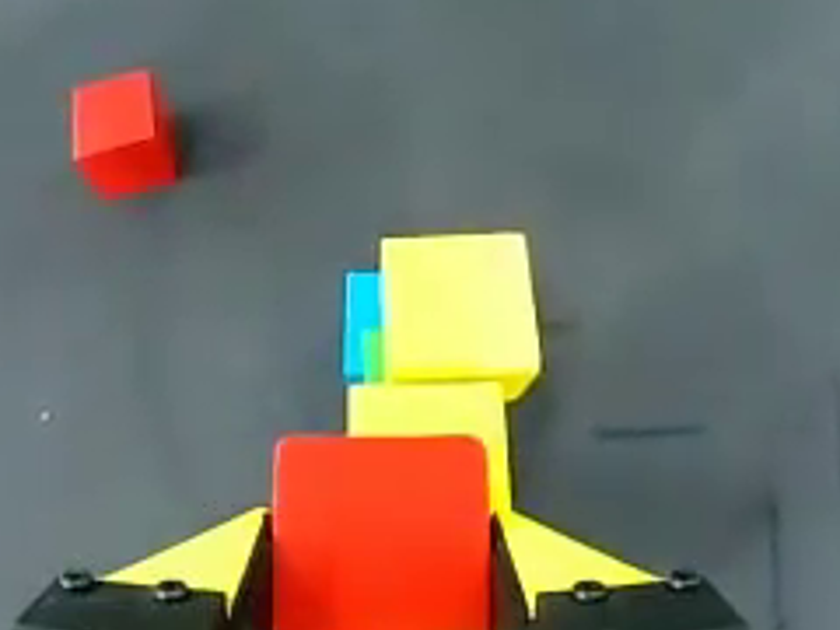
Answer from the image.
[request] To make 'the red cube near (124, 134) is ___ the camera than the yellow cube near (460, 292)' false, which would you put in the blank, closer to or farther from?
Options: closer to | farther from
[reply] closer to
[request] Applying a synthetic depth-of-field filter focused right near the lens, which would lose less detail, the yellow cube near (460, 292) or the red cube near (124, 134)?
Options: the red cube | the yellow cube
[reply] the yellow cube
